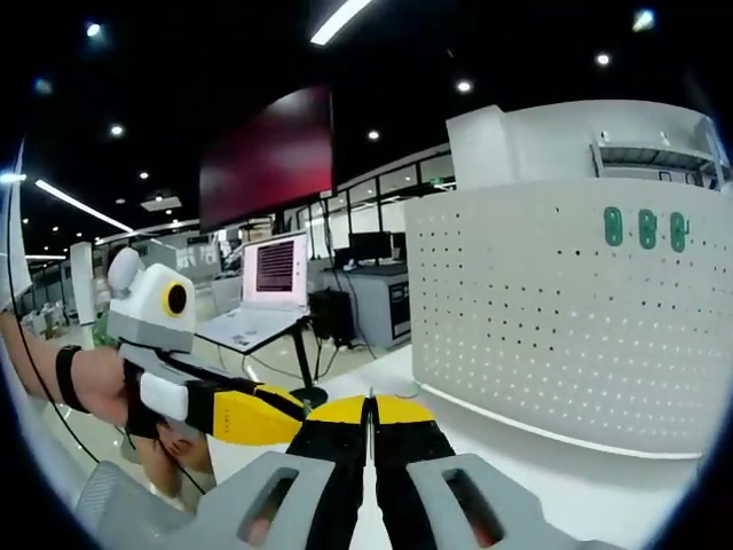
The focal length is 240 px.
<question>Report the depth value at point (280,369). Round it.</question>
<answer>Roughly 208 cm from the viewpoint.</answer>
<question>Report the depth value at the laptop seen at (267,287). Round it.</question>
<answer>Roughly 76 cm from the viewpoint.</answer>
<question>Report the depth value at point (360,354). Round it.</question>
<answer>Roughly 232 cm from the viewpoint.</answer>
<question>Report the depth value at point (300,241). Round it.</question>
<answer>Roughly 70 cm from the viewpoint.</answer>
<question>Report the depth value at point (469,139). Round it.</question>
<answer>Roughly 224 cm from the viewpoint.</answer>
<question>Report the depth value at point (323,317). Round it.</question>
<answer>Roughly 267 cm from the viewpoint.</answer>
